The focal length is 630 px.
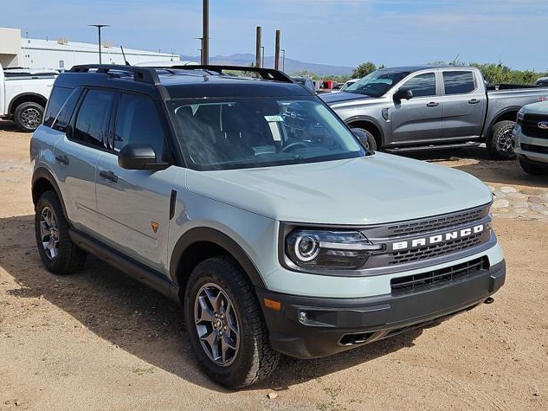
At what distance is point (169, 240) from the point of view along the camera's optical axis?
4.06 m

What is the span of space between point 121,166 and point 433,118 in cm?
884

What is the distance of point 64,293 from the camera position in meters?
5.45

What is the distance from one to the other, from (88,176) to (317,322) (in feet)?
8.51

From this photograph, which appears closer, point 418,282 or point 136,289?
point 418,282

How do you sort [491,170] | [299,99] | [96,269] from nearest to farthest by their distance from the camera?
[299,99], [96,269], [491,170]

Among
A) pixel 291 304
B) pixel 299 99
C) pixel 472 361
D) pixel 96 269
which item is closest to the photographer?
pixel 291 304

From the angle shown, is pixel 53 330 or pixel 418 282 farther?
pixel 53 330

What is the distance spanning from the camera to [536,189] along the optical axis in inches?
381

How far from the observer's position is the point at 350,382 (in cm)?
387

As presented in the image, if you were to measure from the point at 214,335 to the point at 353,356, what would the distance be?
991 millimetres

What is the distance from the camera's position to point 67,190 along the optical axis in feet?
17.9

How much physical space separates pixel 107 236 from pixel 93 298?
2.43 ft

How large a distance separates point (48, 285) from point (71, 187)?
3.13 feet

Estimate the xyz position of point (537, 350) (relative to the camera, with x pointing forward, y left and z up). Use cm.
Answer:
(437, -181, -100)

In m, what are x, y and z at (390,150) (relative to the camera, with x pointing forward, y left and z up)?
(12.42, -2.27, 1.07)

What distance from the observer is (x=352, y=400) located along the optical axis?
3.66 m

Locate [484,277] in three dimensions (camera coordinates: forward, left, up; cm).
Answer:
(375, -124, -42)

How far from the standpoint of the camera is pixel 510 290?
5512 mm

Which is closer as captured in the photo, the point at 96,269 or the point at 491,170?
the point at 96,269

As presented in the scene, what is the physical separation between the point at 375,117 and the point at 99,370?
8.30 metres

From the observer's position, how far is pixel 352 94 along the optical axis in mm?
11848

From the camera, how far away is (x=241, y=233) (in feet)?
11.3
